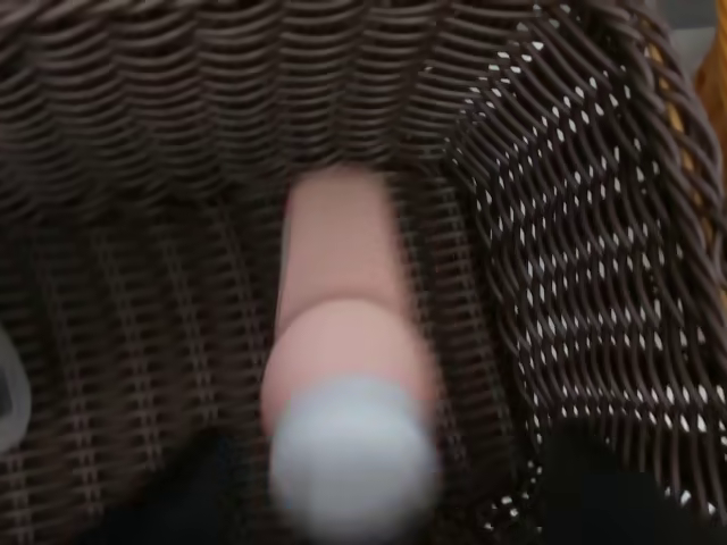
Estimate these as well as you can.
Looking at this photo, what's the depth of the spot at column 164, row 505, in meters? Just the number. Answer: 0.091
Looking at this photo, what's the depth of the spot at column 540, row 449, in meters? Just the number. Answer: 0.261
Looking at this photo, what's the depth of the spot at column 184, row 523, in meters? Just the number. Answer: 0.094
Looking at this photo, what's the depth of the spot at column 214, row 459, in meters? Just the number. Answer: 0.106
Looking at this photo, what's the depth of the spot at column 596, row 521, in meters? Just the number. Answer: 0.097
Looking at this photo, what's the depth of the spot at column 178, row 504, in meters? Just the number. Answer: 0.092
